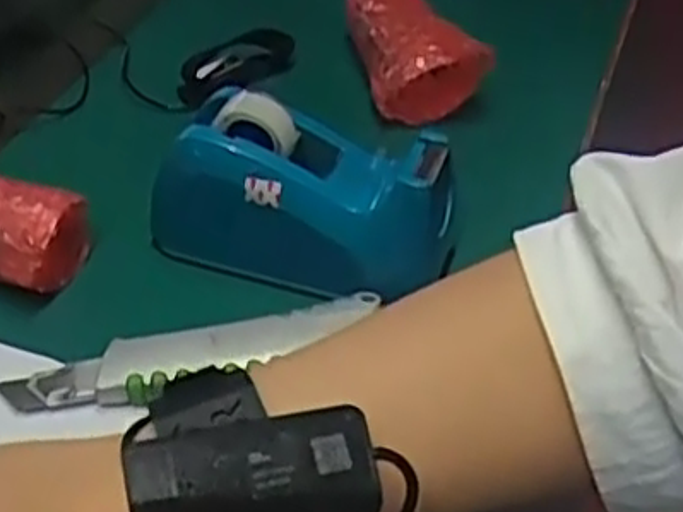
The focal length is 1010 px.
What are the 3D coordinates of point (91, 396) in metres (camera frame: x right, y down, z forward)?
(-0.104, 0.058, 0.413)

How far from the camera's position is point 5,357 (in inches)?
16.99

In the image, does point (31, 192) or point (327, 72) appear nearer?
point (31, 192)

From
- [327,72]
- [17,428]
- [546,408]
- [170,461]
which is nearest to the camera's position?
[170,461]

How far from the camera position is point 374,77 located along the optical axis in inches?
23.44

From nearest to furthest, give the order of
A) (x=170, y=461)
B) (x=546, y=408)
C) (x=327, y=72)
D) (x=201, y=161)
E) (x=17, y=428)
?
(x=170, y=461)
(x=546, y=408)
(x=17, y=428)
(x=201, y=161)
(x=327, y=72)

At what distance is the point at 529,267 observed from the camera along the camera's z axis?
13.43 inches

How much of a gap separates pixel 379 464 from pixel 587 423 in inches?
2.81

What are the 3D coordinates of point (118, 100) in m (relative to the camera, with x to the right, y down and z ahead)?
(-0.136, -0.096, 0.612)

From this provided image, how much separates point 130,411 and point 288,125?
0.148 m

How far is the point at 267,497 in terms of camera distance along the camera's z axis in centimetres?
27.5

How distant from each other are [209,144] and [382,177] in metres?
0.080

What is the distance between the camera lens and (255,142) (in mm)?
457

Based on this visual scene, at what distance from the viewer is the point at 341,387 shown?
1.098 ft

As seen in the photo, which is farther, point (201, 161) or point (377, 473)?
point (201, 161)

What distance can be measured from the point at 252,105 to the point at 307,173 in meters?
0.039

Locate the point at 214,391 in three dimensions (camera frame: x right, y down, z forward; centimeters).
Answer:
(-4.2, 4.4, 32.9)

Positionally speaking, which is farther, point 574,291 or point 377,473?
point 574,291

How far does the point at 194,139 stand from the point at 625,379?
228 mm

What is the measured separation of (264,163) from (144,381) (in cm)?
11.1

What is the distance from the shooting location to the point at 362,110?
59.8 centimetres

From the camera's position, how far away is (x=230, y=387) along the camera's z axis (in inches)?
12.96

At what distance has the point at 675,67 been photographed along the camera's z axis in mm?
709
